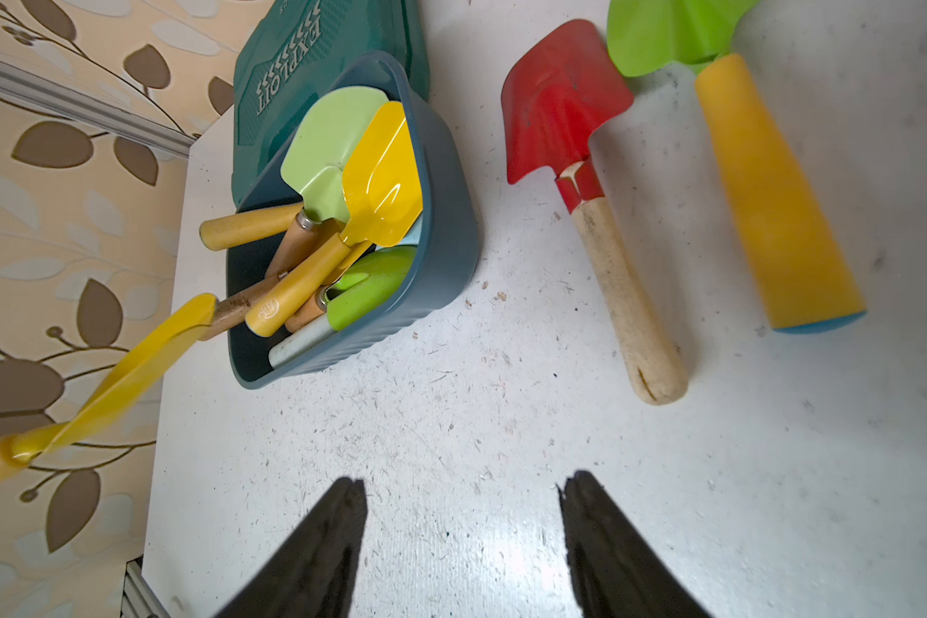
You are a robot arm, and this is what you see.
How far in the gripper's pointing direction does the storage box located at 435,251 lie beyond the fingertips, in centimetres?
11.2

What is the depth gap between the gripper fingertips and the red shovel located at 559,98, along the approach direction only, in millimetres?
143

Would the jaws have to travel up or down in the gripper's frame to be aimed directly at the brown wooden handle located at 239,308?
down

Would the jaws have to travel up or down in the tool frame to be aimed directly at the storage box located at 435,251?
up

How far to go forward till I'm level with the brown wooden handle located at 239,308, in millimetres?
182

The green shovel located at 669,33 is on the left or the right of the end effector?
right

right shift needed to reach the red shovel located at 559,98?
Yes.

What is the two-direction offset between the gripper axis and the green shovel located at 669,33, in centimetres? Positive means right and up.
(9.5, 11.6)

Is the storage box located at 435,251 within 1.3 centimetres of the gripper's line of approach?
No.

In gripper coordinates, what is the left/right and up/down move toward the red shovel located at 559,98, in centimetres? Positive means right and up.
(5.2, 9.2)

